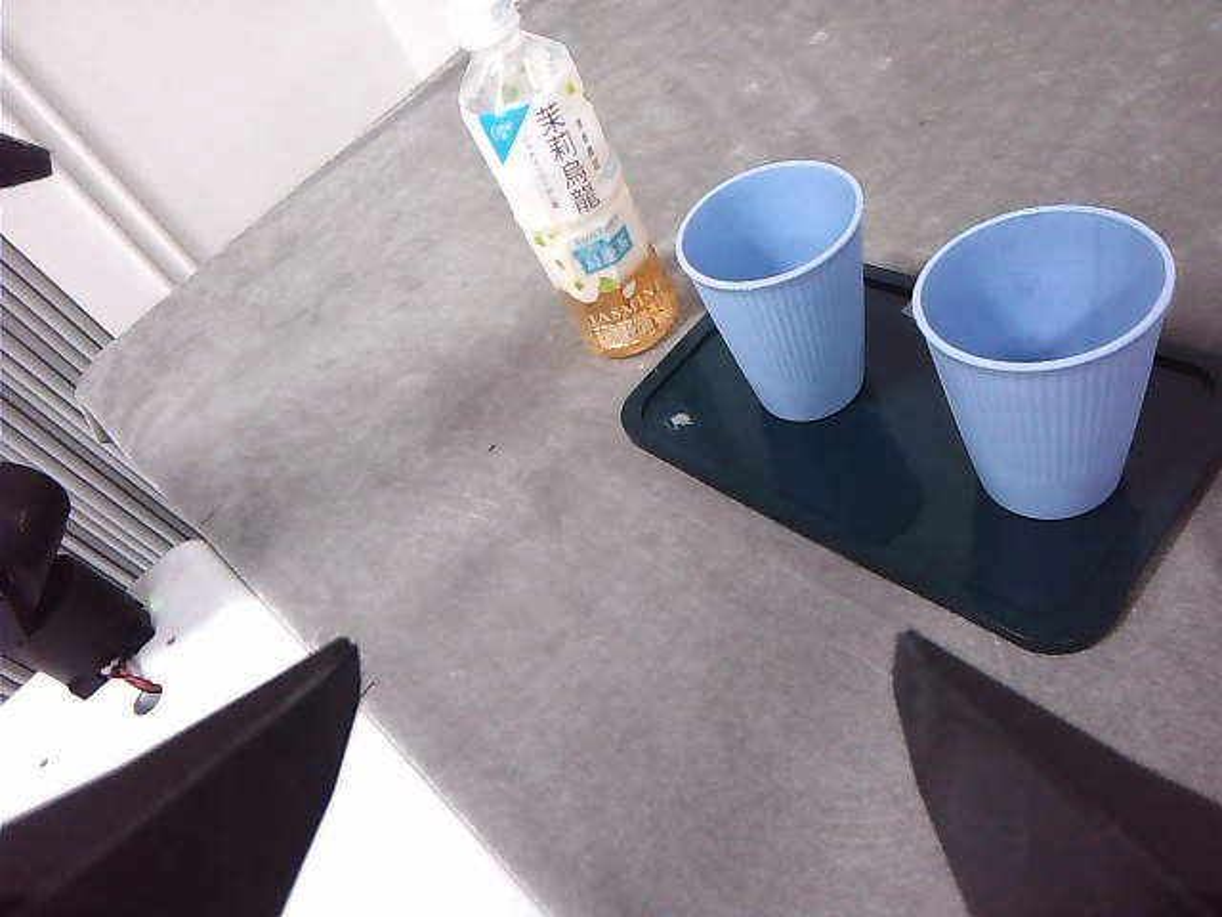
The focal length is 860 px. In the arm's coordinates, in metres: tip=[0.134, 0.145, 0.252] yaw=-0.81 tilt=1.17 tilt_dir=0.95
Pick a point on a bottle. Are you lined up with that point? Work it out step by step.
Bottle: pixel (524, 104)
Where the gripper would land, going straight down: below the picture
Gap right in the picture ≈ -0.069 m
Gap up in the picture ≈ 0.319 m
Picture right, in the arm's axes = (cos(yaw), sin(yaw)) = (cos(-0.81), sin(-0.81)) = (0.689, -0.724)
Picture up, in the arm's axes = (-sin(yaw), cos(yaw)) = (0.724, 0.689)
Move = gap right × picture right + gap up × picture up = -0.069 × (0.689, -0.724) + 0.319 × (0.724, 0.689) = (0.183, 0.270) m
Goal = tip + move = (0.134, 0.145) + (0.183, 0.270) = (0.317, 0.415) m
Distance to move = √(0.183² + 0.270²) = 0.326 m
Lined up (within 0.02 m)? 0.326 ≥ 0.02, so no
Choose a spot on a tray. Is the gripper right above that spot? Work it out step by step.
Tray: pixel (875, 482)
Where the gripper would land, going straight down: below the picture
Gap right in the picture ≈ 0.032 m
Gap up in the picture ≈ 0.207 m
Picture right, in the arm's axes = (cos(yaw), sin(yaw)) = (cos(-0.81), sin(-0.81)) = (0.689, -0.724)
Picture up, in the arm's axes = (-sin(yaw), cos(yaw)) = (0.724, 0.689)
Move = gap right × picture right + gap up × picture up = 0.032 × (0.689, -0.724) + 0.207 × (0.724, 0.689) = (0.172, 0.119) m
Goal = tip + move = (0.134, 0.145) + (0.172, 0.119) = (0.306, 0.264) m
Distance to move = √(0.172² + 0.119²) = 0.209 m
Lined up (within 0.02 m)? 0.209 ≥ 0.02, so no
